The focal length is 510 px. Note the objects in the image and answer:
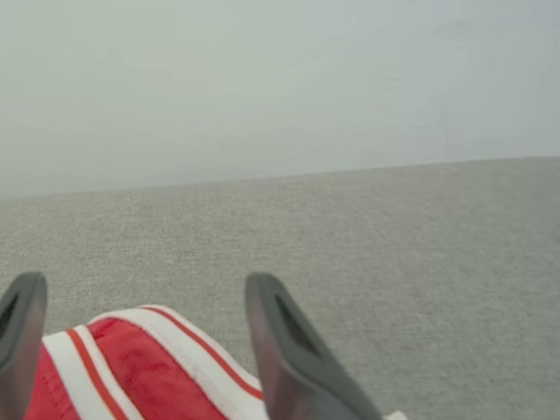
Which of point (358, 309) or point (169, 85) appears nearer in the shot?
point (358, 309)

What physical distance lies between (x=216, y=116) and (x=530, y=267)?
346mm

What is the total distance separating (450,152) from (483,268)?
1.104 feet

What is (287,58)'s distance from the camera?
21.22 inches

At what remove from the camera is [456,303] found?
26.9 centimetres

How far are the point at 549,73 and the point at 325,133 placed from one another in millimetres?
220

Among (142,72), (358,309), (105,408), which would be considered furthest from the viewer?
(142,72)

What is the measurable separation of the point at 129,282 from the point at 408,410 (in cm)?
15.0

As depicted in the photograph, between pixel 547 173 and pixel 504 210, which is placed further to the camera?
pixel 547 173

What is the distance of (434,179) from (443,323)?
176mm

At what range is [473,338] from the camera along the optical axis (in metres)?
0.25

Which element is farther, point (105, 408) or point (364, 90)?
point (364, 90)

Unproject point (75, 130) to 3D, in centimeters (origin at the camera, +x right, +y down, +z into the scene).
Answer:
(-22.4, -9.2, 53.3)

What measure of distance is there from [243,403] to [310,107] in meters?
0.42

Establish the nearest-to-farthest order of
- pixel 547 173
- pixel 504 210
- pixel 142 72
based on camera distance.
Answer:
1. pixel 504 210
2. pixel 547 173
3. pixel 142 72

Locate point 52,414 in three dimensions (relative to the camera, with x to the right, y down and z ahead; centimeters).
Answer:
(-6.8, 6.3, 13.9)

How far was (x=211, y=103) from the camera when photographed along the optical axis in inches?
21.51

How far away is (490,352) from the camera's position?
0.24m

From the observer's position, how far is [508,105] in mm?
598

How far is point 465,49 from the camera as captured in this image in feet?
1.85

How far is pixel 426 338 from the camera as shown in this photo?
0.24m

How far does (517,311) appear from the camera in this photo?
0.876 ft

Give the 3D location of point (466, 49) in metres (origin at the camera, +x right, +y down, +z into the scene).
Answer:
(0.174, -0.154, 0.565)
